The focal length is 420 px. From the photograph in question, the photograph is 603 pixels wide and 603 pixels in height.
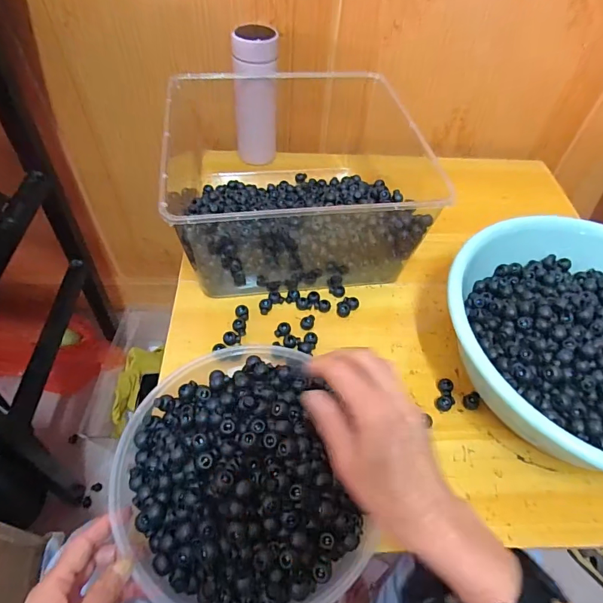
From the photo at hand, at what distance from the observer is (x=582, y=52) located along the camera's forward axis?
634 mm

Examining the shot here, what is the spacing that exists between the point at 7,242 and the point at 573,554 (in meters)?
1.084

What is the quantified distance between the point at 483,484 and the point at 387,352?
159 millimetres

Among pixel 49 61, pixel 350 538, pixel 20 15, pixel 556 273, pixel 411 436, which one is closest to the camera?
pixel 411 436

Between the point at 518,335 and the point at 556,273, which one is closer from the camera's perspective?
the point at 518,335

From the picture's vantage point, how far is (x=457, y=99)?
68.8 centimetres

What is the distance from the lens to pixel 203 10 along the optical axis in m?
0.578

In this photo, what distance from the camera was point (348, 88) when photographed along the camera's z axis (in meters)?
0.662

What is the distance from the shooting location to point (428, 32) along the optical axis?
23.69 inches

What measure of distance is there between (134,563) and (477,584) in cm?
23.2

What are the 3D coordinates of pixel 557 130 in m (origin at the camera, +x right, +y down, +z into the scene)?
(0.450, -0.301, 0.730)

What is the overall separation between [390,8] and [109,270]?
795mm

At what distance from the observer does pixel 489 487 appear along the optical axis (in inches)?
15.32

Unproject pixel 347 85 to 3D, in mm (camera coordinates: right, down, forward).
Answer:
(72, -342, 657)

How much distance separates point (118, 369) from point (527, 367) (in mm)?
840

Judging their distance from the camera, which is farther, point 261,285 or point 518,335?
point 261,285

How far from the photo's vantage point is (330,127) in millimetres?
714

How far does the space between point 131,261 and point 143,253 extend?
0.041m

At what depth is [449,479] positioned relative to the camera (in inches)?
15.48

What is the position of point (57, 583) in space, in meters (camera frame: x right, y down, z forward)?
(-0.161, 0.186, 0.274)

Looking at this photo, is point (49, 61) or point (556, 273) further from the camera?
point (49, 61)

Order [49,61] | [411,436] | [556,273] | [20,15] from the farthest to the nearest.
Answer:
1. [49,61]
2. [20,15]
3. [556,273]
4. [411,436]

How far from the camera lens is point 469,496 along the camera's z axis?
1.261ft
